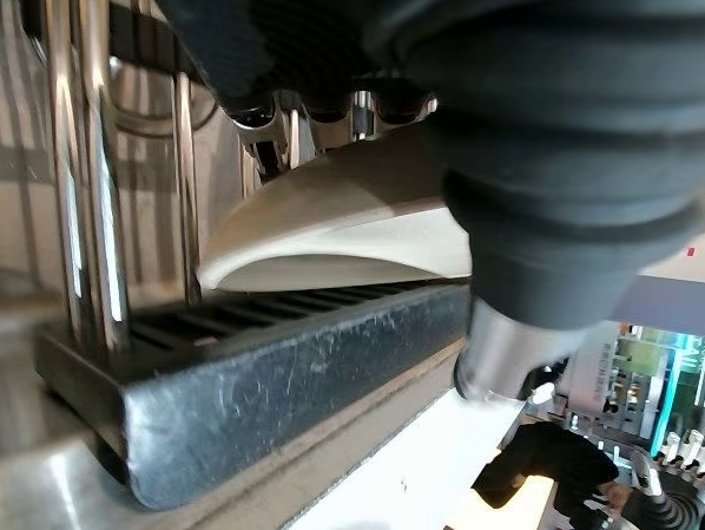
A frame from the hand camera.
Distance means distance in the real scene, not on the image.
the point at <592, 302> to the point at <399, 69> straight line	6 cm
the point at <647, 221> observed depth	6 cm
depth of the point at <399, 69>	7 cm
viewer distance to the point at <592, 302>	7 cm
